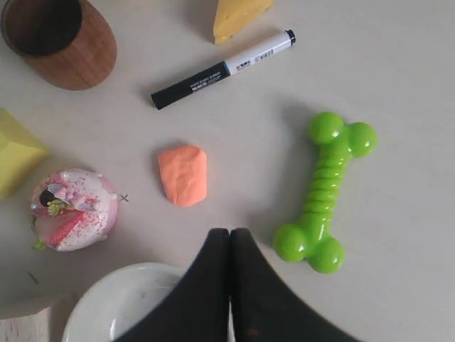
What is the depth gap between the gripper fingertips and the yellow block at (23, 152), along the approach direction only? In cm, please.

18.3 cm more.

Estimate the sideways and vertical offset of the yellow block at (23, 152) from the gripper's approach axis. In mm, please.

You'd move 171 mm left and 27 mm down.

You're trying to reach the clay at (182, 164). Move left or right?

For the clay at (182, 164), it's left.

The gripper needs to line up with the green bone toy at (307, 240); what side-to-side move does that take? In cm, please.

From here, 6.7 cm right.

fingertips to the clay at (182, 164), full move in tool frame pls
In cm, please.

Measured from the fingertips in the gripper's frame, the clay at (182, 164) lies 3.9 cm left, 4.2 cm down and 19.3 cm forward.

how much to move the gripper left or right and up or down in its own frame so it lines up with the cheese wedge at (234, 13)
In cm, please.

Move the gripper 0.9 cm right and 8.4 cm up.

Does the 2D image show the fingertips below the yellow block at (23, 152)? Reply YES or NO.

YES.

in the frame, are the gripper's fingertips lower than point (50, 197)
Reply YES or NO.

YES.

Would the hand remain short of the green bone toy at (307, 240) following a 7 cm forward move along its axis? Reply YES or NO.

YES

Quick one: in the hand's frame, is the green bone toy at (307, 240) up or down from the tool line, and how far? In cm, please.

Shift 9.2 cm down.

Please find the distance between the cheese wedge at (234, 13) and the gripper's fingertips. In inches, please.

That's about 10.1 in.

